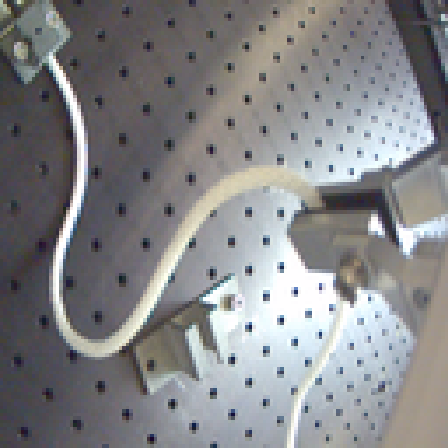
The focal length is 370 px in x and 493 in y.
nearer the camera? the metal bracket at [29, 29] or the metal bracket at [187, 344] The metal bracket at [29, 29].
